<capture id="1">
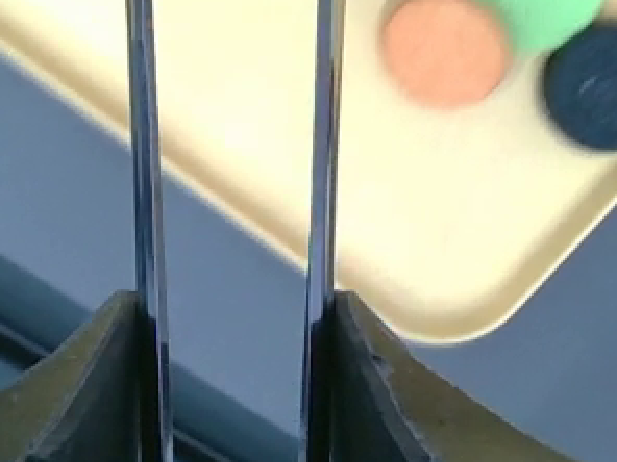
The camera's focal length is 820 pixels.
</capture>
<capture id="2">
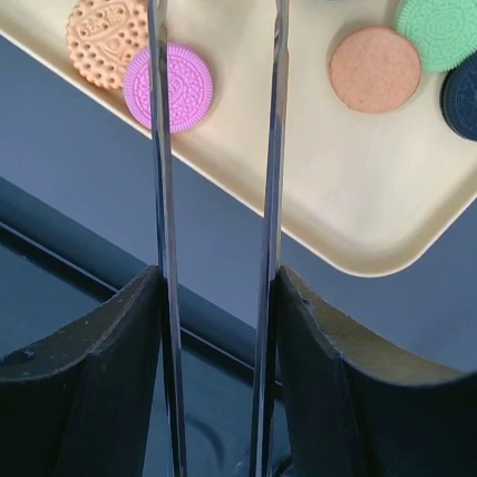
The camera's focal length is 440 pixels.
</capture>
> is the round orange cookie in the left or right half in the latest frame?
right
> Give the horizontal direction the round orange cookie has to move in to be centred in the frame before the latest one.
left
